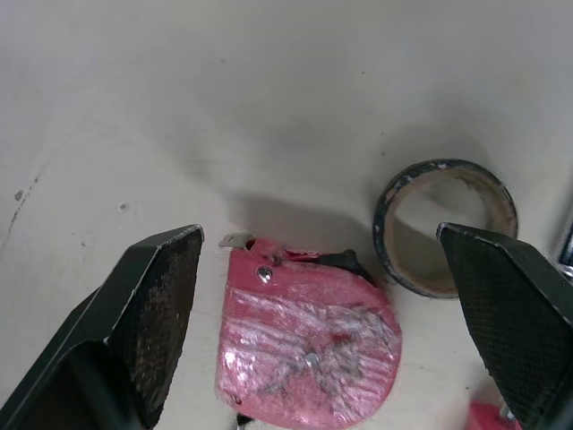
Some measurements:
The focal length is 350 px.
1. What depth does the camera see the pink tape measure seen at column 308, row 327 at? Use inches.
4.1
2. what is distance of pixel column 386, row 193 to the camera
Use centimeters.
11.1
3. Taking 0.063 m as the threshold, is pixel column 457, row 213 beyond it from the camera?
Yes.
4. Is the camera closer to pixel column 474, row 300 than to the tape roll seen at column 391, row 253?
Yes.
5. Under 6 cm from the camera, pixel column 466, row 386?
No.
